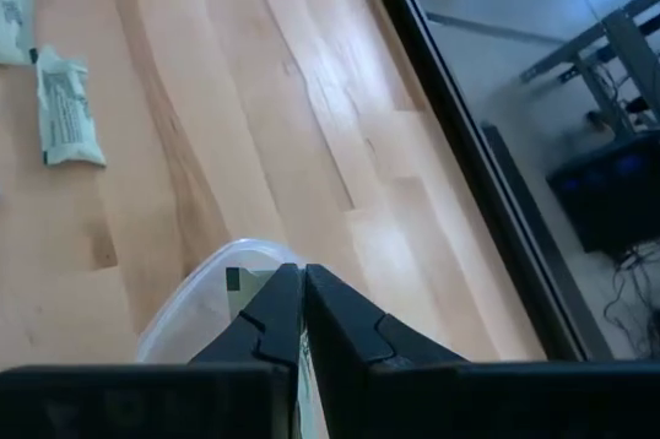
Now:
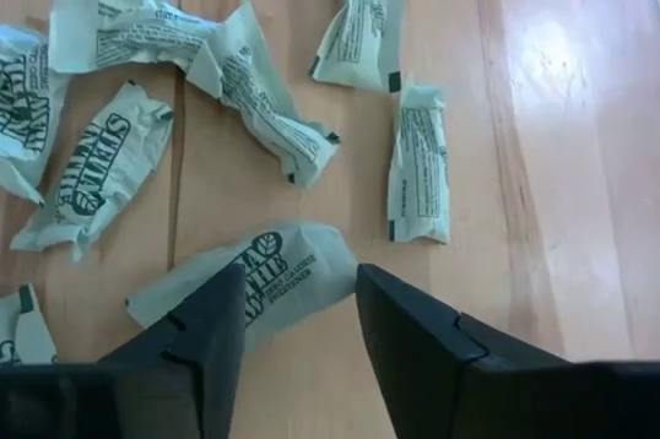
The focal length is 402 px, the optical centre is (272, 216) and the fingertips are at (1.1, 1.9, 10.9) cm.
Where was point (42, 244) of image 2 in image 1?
out of view
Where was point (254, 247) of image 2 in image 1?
out of view
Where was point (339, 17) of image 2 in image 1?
out of view
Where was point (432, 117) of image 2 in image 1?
[69, 75]
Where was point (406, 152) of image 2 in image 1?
[50, 102]
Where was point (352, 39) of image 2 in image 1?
out of view
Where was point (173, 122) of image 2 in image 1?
out of view
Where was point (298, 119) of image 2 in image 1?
out of view
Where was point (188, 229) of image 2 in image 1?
out of view
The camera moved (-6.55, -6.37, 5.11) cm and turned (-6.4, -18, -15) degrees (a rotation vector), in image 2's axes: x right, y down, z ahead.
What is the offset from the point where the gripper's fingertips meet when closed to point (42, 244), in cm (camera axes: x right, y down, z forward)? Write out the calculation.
Match in image 1: out of view, so can't triangulate
Estimated depth ≈ 9.9 cm
Right of the camera = (x - centre x) × depth / focal length = (42 - 272) × 9.9 / 402 = -5.7 cm
Down from the camera = (y - centre y) × depth / focal length = (244 - 216) × 9.9 / 402 = 0.7 cm
From the fingertips = (right, down, depth) - fingertips = (-5.7, 0.7, 9.9) - (1.1, 1.9, 10.9) = (-6.8, -1.2, -1.0) cm
Between the fingers? no
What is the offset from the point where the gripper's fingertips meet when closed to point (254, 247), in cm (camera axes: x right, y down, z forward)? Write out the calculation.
Match in image 1: out of view, so can't triangulate
Estimated depth ≈ 11.3 cm
Right of the camera = (x - centre x) × depth / focal length = (254 - 272) × 11.3 / 402 = -0.5 cm
Down from the camera = (y - centre y) × depth / focal length = (247 - 216) × 11.3 / 402 = 0.9 cm
From the fingertips = (right, down, depth) - fingertips = (-0.5, 0.9, 11.3) - (1.1, 1.9, 10.9) = (-1.6, -1.0, 0.4) cm
Between the fingers? maybe
